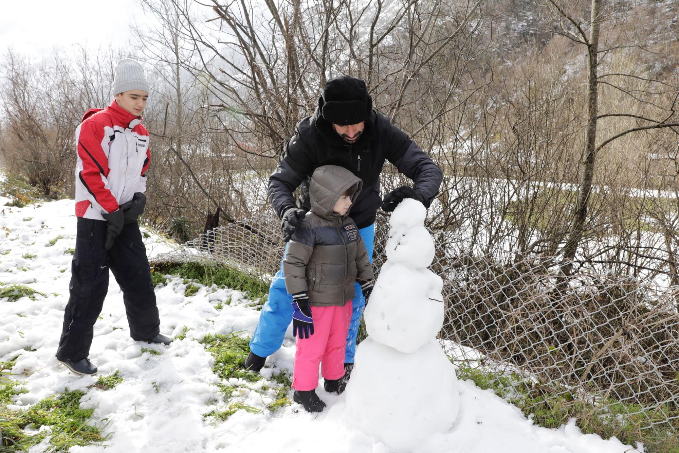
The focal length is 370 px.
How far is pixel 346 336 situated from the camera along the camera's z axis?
2.37 metres

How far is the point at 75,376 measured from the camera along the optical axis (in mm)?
2410

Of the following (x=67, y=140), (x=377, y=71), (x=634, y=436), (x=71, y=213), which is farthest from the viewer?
(x=67, y=140)

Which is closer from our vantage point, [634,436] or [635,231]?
[634,436]

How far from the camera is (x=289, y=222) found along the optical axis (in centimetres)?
192

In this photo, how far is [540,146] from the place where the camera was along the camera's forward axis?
3.54 metres

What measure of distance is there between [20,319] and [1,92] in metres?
11.5

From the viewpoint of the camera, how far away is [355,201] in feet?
7.40

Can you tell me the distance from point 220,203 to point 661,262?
5.63 meters

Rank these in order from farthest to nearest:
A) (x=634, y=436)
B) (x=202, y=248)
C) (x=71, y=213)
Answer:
1. (x=71, y=213)
2. (x=202, y=248)
3. (x=634, y=436)

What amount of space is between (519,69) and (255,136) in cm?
303

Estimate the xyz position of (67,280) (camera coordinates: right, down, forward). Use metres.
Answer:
(-2.83, 0.56, 3.86)

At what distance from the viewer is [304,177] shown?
2.24 metres

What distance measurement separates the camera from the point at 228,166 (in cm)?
607

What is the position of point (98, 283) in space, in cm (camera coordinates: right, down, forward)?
(-157, 37, 242)

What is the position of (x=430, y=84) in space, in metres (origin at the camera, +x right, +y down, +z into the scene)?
(0.92, -1.43, 3.72)

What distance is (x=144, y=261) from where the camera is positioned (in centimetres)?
274

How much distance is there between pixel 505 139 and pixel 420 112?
2.96 ft

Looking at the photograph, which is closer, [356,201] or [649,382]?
[356,201]

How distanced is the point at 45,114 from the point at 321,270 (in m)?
12.6

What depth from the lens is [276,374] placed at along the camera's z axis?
2566mm

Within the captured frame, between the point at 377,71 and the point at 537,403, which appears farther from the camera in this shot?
the point at 377,71

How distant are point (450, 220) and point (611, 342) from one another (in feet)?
6.29
